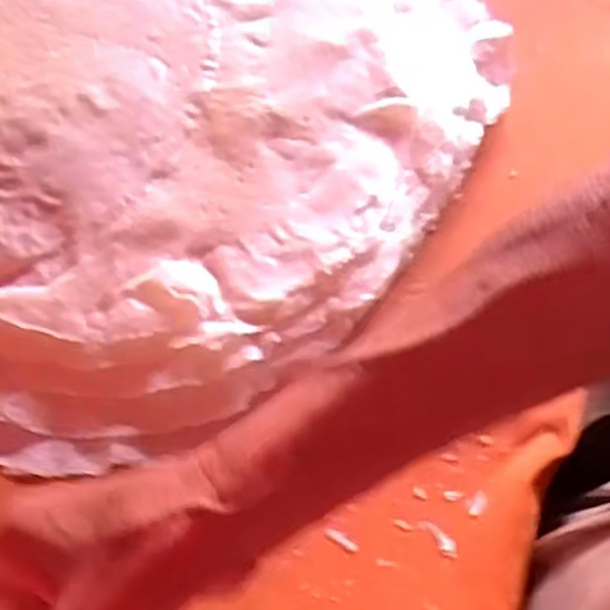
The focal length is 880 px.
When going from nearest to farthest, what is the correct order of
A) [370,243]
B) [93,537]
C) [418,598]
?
[93,537]
[418,598]
[370,243]

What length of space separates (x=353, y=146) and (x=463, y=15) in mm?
182

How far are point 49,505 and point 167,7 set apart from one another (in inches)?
15.23

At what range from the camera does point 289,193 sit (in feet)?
1.713

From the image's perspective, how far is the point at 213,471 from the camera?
296mm

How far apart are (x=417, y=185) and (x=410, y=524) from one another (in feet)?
0.654

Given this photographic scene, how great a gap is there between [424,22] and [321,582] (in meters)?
0.399

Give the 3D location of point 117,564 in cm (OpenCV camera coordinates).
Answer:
(-6.1, 8.4, 27.6)

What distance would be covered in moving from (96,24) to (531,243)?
36.2 cm

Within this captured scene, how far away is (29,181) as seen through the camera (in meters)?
0.501

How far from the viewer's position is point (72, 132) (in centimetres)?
51.9

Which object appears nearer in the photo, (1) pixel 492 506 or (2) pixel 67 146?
(1) pixel 492 506

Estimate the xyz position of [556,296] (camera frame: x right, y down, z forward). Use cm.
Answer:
(8.6, -0.2, 32.2)

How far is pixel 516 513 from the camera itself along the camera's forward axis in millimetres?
462

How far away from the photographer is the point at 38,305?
0.464 m

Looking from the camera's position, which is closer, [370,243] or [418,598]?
[418,598]

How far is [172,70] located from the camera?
552 mm

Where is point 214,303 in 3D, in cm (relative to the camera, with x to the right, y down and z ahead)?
(-4.9, 0.0, 47.5)

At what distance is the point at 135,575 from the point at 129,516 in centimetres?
2.0

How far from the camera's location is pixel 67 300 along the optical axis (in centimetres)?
46.9

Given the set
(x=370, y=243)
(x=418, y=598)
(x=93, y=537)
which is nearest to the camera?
(x=93, y=537)

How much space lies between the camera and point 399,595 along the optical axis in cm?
43.1
